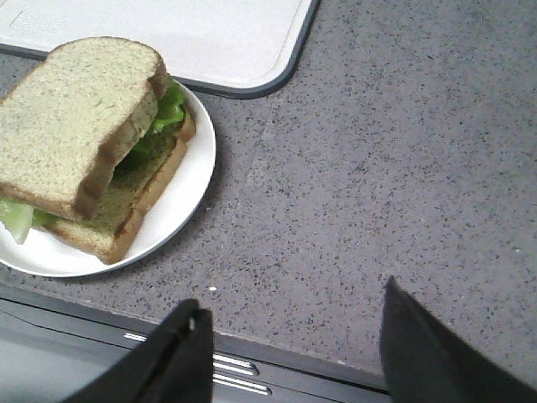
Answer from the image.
(1) Which way is the plate at pixel (45, 257) from the fingertips, left or right, and how far? Measure in inches.
Solution: Left by 6.8 inches
(2) Advance the TCP 4 inches along its approach direction: would it remain short of the plate at pixel (45, 257)? Yes or no?
Solution: Yes
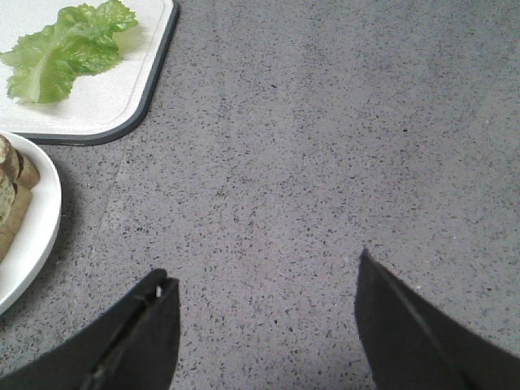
(3) Which way is the plate at pixel (22, 263) from the fingertips, left or right, and how far? Measure in inches.
Solution: Left by 6.2 inches
(4) Advance the TCP 3 inches along its approach direction: would it remain short of the plate at pixel (22, 263)? Yes or no?
Solution: Yes
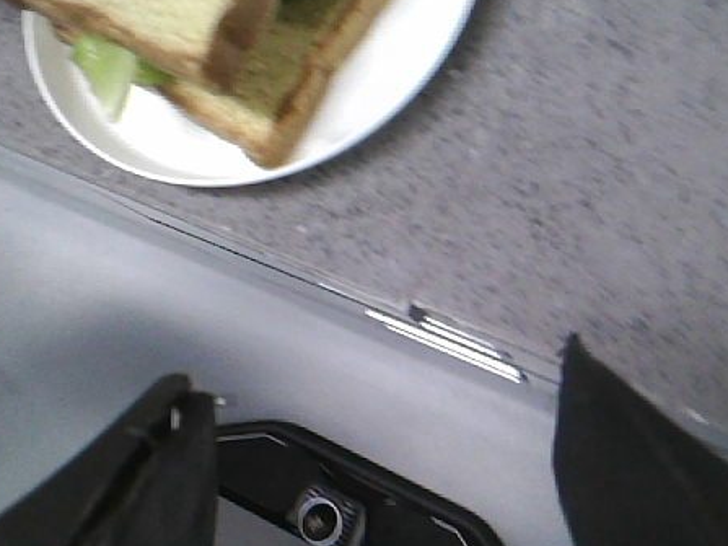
(5) Which way is the plate at pixel (153, 144) from the fingertips, left or right, and how far? Measure in inches.
Solution: Left by 3.4 inches
(6) Advance the TCP 10 inches along its approach direction: would it remain short of the plate at pixel (153, 144)? Yes or no?
Solution: No
